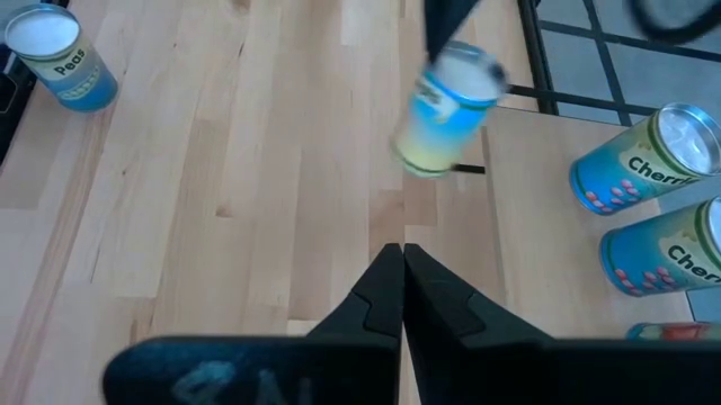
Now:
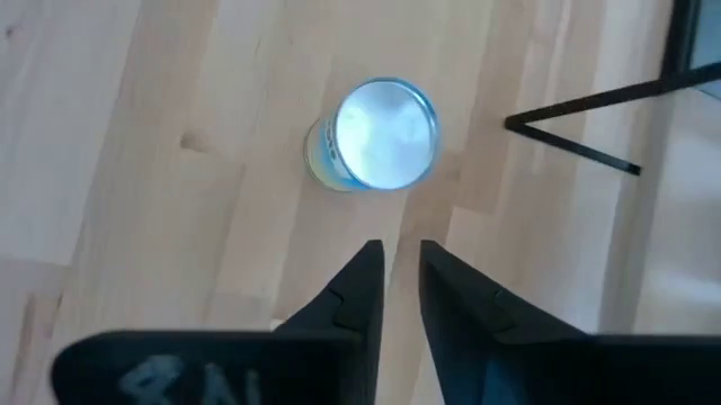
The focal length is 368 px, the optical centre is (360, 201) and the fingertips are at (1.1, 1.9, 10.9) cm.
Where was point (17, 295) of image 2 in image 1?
[126, 319]
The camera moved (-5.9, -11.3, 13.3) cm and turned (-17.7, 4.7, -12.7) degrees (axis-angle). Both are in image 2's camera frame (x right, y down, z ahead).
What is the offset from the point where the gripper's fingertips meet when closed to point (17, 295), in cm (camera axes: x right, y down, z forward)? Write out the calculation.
In image 1: (126, 319)
Lens distortion: small
With the camera's turn undone = (126, 319) rotated by (17.7, -4.7, 12.7) degrees = (80, 147)
Parallax in y = 147 - 295 = -148 px
Pixels from centre = 147 - 201 = -54 px
Depth = (focal length * move down - pixels from centre * move ahead) / parallax = (368 * (-11.3) - (-54) * 13.3) / (-148) = (-4158.4 - (-718.2)) / (-148) = -3440.2 / (-148) = 23.2 cm
Right of the camera: about -21.8 cm
Down from the camera: about 6.0 cm
Offset = (right, down, depth) - fingertips = (-21.8, 6.0, 23.2) - (1.1, 1.9, 10.9) = (-22.9, 4.1, 12.3) cm
Is that point where the fingertips would close? no
